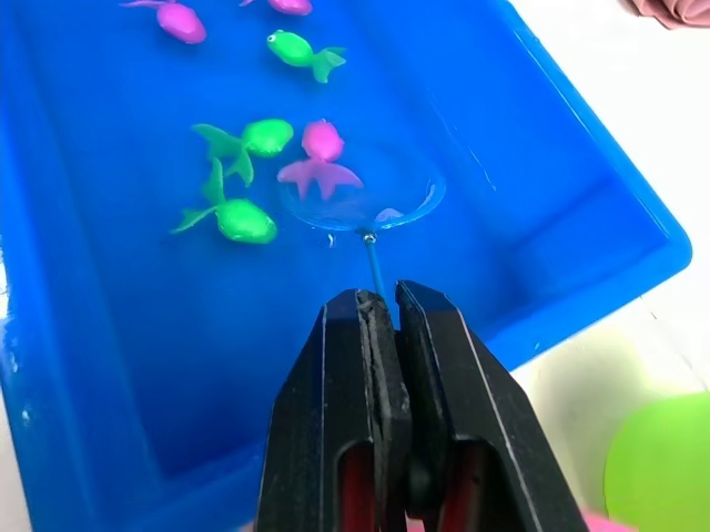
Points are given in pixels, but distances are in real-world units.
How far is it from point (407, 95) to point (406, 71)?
1.4 centimetres

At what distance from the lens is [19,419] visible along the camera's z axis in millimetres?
80

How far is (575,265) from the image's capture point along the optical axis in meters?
0.18

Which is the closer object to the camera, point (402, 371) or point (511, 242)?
point (402, 371)

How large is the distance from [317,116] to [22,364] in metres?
0.16

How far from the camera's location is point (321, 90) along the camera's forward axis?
0.22m

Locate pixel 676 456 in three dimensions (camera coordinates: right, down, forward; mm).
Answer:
(130, 78, 174)

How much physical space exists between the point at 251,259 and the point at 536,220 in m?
0.13

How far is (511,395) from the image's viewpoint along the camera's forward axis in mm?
63

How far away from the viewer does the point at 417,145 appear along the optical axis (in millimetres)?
221

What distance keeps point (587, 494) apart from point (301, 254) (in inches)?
6.69

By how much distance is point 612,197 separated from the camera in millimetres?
169

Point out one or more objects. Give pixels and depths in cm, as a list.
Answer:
- pink fish (318,159): 19.4 cm

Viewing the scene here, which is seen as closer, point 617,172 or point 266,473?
point 266,473

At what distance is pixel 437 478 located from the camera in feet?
0.20

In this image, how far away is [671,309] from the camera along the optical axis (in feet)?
0.83

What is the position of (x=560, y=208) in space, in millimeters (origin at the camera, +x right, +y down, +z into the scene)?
(89, -23, 187)

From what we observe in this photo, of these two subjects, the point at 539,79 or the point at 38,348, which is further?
the point at 539,79
